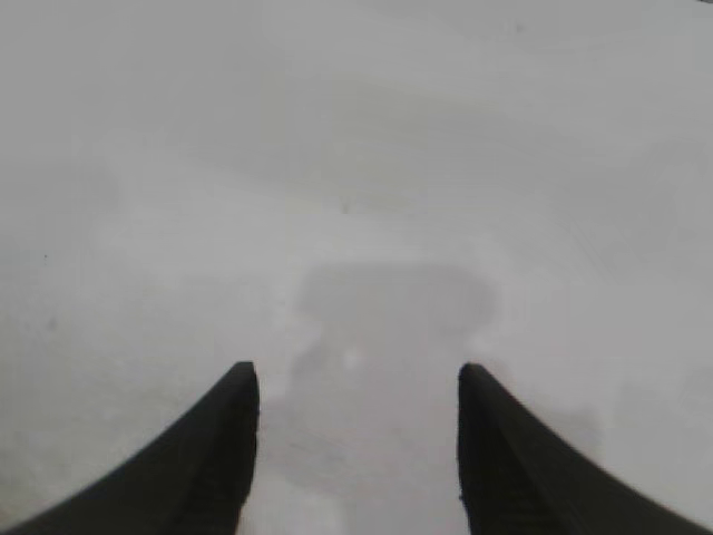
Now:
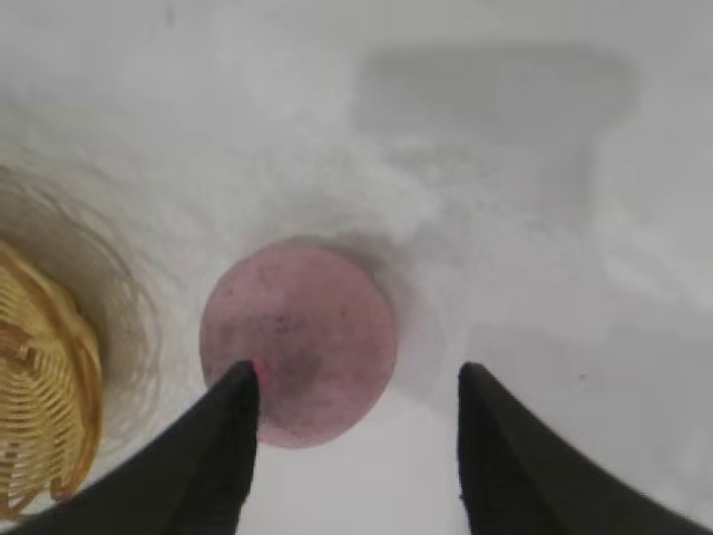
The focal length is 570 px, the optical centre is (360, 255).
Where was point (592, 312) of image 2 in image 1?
[371, 514]
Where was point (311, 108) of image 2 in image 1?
[150, 379]
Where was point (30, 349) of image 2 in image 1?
out of view
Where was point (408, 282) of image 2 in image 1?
hidden
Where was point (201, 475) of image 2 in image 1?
on the gripper
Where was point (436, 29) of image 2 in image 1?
[237, 317]
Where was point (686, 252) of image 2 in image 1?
[424, 457]
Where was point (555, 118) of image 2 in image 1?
[324, 371]
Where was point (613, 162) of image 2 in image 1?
[365, 397]
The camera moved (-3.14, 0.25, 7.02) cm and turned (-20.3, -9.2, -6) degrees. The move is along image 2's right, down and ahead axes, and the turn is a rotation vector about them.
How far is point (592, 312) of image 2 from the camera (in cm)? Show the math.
In image 1: (371, 514)
Lens distortion: small
Without the rotation = (371, 514) rotated by (20.3, 9.2, 6) degrees = (444, 302)
Disparity in x = 444 - 592 = -148 px
Pixels from centre = 444 - 360 = 84 px
Depth = (focal length * move right - pixels from centre * move ahead) / disparity = (570 * (-3.14) - 84 * 7.02) / (-148) = (-1789.8 - 589.68) / (-148) = -2379.48 / (-148) = 16.1 cm
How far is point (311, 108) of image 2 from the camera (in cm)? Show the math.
In image 1: (150, 379)
Lens distortion: small
Without the rotation = (150, 379) rotated by (20.3, 9.2, 6) degrees = (250, 157)
Disparity in x = 250 - 311 = -61 px
Pixels from centre = 250 - 360 = -110 px
Depth = (focal length * move right - pixels from centre * move ahead) / disparity = (570 * (-3.14) - (-110) * 7.02) / (-61) = (-1789.8 - (-772.2)) / (-61) = -1017.6 / (-61) = 16.7 cm
